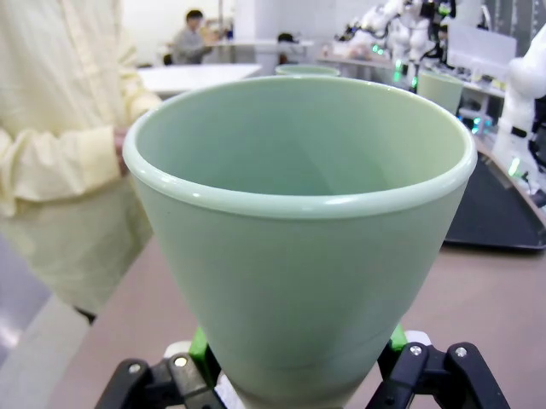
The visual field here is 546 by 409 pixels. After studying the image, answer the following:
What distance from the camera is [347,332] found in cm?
7.4

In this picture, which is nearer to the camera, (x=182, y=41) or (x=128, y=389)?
(x=128, y=389)

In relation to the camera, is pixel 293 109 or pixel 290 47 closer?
pixel 293 109

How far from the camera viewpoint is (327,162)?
125mm

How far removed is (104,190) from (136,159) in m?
0.497

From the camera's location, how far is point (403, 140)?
0.100 meters

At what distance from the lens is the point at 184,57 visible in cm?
311.6

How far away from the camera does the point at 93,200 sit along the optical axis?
0.472m

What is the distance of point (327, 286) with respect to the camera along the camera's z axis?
6.0cm

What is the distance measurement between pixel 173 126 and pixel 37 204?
0.460 metres

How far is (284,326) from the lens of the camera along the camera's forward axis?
0.070 m

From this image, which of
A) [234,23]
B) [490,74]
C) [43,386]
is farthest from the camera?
[234,23]

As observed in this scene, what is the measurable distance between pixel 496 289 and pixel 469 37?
7.746 ft

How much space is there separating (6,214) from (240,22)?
3690 mm

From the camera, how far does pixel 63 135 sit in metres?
0.395

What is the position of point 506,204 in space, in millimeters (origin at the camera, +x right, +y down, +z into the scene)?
(387, -8, 415)

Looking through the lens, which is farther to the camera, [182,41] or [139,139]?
[182,41]

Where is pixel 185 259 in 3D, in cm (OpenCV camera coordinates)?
(-1.9, 1.1, 6.6)

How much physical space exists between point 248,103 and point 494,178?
22.62 inches

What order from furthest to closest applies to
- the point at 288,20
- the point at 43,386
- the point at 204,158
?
the point at 288,20 → the point at 43,386 → the point at 204,158

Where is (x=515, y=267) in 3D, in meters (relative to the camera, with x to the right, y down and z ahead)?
(0.308, 0.073, 0.306)

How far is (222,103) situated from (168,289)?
0.759ft

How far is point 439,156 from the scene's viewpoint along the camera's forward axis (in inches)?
3.28
